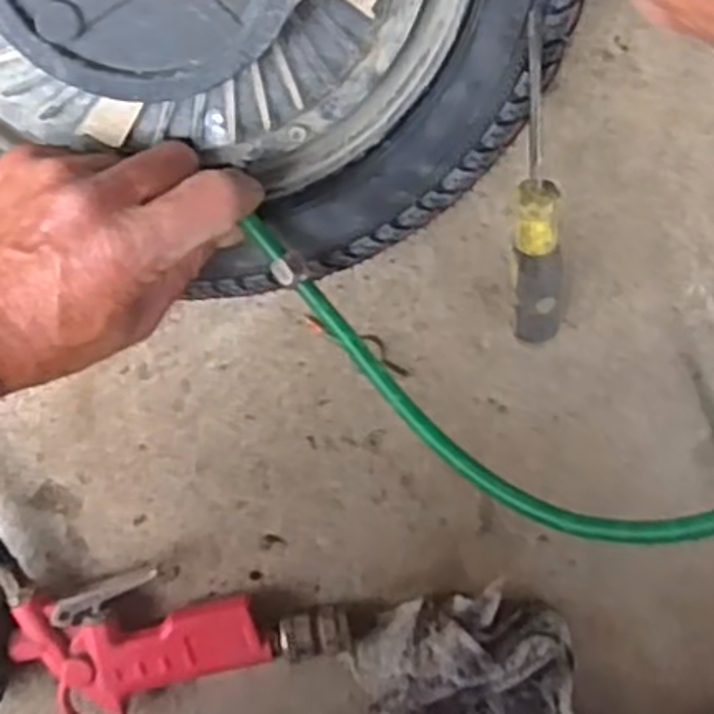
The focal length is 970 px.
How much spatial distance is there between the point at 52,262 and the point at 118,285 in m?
0.03

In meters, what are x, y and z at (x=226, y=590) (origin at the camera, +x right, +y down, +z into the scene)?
(-0.069, 0.118, 0.540)

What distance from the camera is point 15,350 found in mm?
382

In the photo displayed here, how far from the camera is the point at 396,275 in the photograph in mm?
524

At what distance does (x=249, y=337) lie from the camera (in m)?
0.52

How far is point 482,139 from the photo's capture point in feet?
1.38

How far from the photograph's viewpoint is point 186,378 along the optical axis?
52.0 centimetres

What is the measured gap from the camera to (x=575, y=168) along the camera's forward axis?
52.8cm

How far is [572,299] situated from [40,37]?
31.6 cm

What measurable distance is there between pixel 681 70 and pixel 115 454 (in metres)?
0.37

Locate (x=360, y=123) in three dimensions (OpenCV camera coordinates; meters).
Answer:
(0.001, -0.105, 0.422)

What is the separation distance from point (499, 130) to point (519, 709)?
0.32 meters

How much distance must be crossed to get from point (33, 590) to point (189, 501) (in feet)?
0.28

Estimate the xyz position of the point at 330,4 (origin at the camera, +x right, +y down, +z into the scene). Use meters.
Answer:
(-0.011, -0.143, 0.376)

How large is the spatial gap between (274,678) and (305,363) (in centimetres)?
16.6

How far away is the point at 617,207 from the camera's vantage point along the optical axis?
534 mm

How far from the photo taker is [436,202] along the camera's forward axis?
43.9cm

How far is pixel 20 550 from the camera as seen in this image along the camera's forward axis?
1.726 ft
